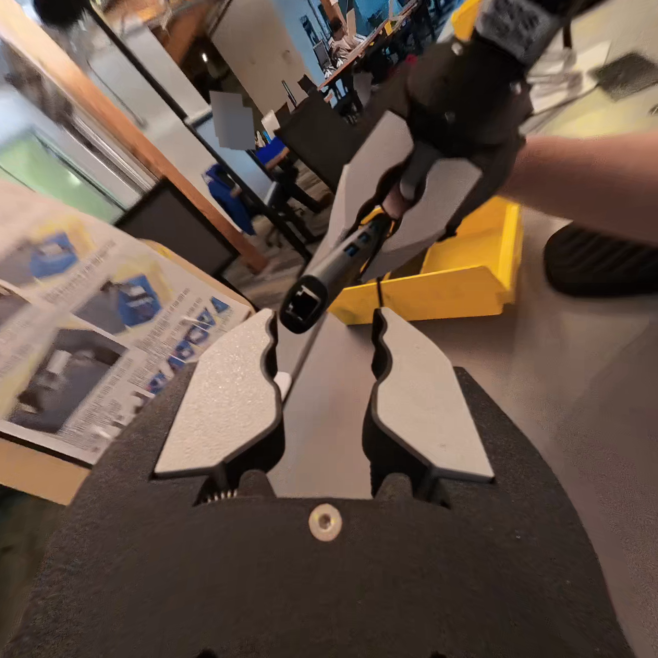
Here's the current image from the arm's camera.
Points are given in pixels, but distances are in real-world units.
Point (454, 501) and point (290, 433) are 428 millimetres apart.
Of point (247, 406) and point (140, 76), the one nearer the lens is point (247, 406).
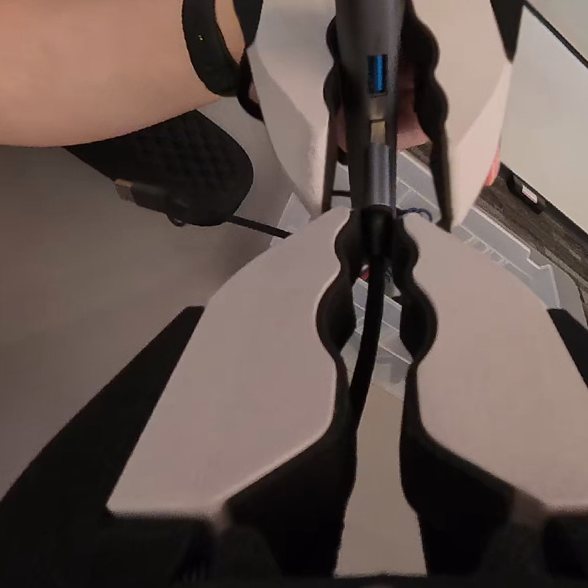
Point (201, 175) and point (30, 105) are 155 millimetres apart.
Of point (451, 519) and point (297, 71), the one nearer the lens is point (451, 519).
